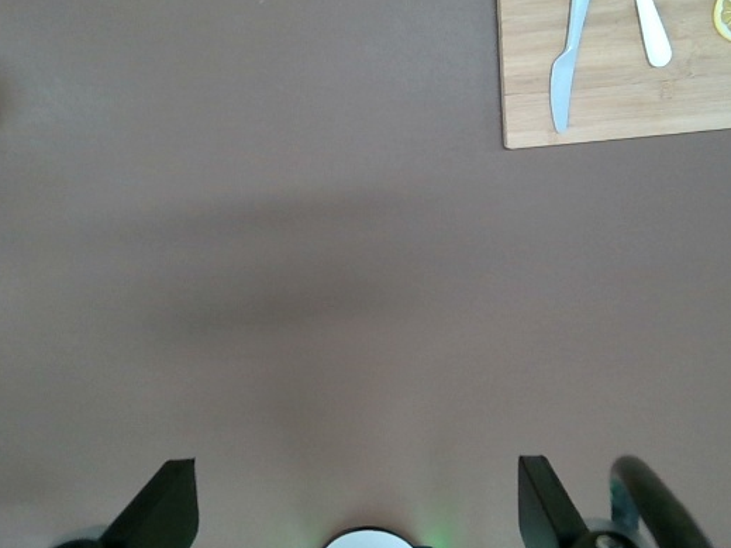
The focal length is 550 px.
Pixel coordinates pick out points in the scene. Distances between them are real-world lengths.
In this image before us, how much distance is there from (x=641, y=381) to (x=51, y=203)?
72.2cm

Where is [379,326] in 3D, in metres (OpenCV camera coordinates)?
(0.017, 0.061, 0.646)

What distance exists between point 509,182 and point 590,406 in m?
0.301

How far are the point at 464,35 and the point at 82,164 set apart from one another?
43.4cm

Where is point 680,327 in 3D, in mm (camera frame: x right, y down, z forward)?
(376, 64, 628)

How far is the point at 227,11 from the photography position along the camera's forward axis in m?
0.557

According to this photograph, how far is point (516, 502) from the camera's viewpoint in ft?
2.325

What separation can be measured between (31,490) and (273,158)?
0.552m

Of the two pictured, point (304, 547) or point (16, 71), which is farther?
point (304, 547)

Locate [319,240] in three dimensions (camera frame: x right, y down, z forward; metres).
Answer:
(-0.052, -0.038, 0.621)

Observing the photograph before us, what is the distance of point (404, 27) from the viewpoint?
21.70 inches

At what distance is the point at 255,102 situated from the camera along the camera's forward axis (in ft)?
1.906

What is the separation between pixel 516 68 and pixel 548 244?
0.639ft

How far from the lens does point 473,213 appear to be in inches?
23.72

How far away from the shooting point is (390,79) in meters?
0.567

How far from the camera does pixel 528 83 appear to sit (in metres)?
0.553

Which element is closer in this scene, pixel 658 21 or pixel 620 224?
pixel 658 21

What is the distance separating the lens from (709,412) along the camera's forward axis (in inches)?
25.87

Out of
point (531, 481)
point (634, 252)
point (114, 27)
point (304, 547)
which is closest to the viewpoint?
point (531, 481)

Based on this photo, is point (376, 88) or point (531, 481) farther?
point (376, 88)

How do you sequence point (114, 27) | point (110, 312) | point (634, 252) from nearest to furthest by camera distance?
point (114, 27), point (634, 252), point (110, 312)

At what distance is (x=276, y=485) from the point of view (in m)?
0.718

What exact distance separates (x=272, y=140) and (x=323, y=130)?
0.056 m
